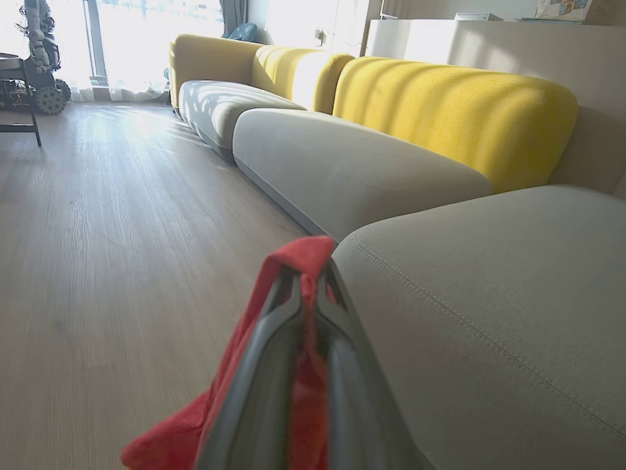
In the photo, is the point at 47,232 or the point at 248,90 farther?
the point at 248,90

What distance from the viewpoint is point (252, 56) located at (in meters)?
2.50

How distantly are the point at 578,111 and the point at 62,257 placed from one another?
5.526 ft

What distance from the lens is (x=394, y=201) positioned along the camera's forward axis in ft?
2.74

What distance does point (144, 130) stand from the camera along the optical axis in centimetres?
222.9

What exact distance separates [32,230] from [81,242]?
190 mm

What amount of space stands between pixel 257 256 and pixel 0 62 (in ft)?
5.31

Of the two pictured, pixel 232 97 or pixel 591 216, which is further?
pixel 232 97

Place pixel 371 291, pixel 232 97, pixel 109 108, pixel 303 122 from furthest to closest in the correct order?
pixel 109 108 > pixel 232 97 > pixel 303 122 > pixel 371 291

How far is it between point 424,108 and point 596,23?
0.69 m

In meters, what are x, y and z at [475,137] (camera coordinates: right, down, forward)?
(0.572, -0.344, 1.096)

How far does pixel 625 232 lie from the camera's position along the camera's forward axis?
67.0cm

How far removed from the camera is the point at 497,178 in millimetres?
1055

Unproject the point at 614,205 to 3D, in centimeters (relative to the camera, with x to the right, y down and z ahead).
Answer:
(82.5, -8.1, 83.0)

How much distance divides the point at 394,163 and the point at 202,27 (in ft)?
10.54

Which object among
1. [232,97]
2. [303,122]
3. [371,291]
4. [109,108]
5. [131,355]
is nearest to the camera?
[371,291]

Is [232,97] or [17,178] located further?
[232,97]

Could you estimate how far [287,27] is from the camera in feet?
8.55

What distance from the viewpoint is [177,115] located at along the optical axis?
272.2 centimetres

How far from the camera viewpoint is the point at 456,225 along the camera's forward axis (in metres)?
0.60

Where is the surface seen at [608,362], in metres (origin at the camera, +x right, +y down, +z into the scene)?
(0.339, 0.147, 0.352)

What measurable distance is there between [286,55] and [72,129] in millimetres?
1502

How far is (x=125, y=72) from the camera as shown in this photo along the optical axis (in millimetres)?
2994
